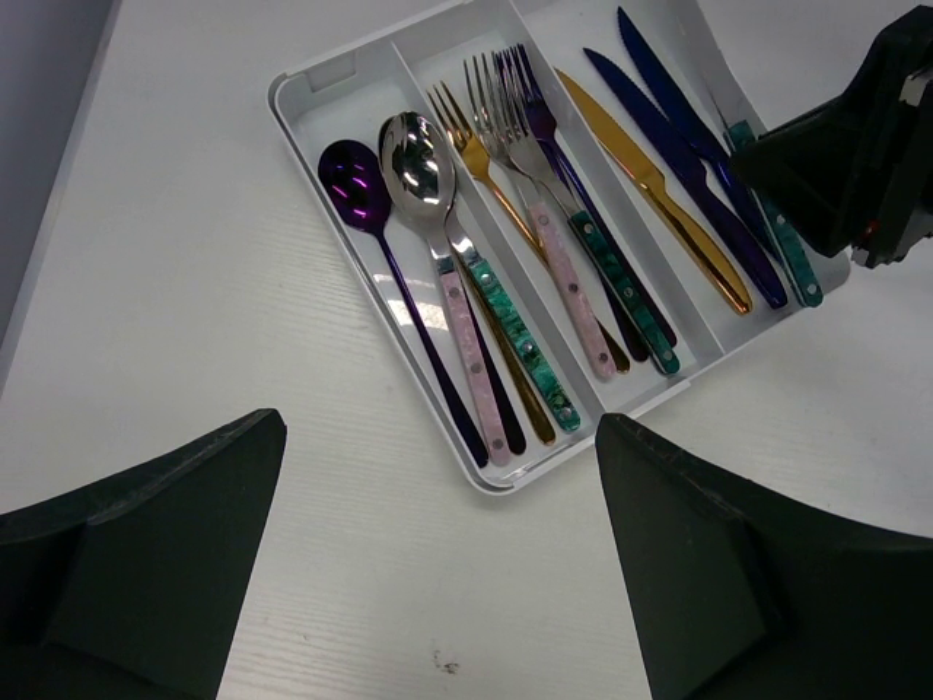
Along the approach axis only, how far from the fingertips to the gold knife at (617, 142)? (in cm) 26.4 cm
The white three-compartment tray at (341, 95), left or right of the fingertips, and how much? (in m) left: 0.071 m
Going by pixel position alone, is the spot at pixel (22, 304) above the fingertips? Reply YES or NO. YES
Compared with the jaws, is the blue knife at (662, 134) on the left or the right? right
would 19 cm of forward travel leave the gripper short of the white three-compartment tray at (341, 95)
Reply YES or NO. YES
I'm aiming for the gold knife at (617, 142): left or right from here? right
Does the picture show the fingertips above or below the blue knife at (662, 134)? below
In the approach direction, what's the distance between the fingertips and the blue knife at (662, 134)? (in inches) 10.7 in
